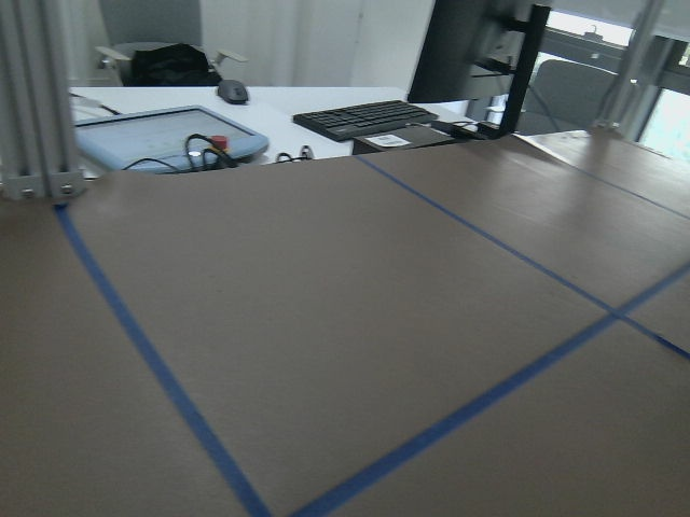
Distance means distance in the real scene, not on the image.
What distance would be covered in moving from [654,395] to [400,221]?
0.295 metres

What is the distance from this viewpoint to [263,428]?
0.298 m

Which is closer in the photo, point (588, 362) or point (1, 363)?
point (1, 363)

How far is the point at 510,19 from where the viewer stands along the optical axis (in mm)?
1005

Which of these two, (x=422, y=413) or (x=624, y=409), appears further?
(x=624, y=409)

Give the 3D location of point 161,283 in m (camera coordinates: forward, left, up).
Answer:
(0.396, 0.145, -0.018)

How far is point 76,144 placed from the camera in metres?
0.469

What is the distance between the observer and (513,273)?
0.516 m

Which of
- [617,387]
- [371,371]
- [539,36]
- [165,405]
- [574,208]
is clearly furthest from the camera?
[539,36]

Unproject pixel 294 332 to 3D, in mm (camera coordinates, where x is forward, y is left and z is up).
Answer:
(375, 38, -54)

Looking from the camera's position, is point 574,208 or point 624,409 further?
point 574,208

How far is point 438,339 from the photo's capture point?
400mm

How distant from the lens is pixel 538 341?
0.422 metres

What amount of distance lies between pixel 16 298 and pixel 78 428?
0.131 meters

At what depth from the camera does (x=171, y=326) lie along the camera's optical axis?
35.6cm

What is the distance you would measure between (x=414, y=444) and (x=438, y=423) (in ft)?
0.084

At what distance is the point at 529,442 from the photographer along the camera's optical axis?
326mm

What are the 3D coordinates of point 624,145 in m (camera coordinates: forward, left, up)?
(1.090, -0.610, 0.251)

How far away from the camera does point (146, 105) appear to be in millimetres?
1038

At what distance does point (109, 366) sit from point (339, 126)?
0.880 meters

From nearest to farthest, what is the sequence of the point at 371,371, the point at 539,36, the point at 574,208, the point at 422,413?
the point at 422,413, the point at 371,371, the point at 574,208, the point at 539,36

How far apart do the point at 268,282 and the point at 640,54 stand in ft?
3.473

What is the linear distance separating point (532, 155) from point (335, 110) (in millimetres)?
504
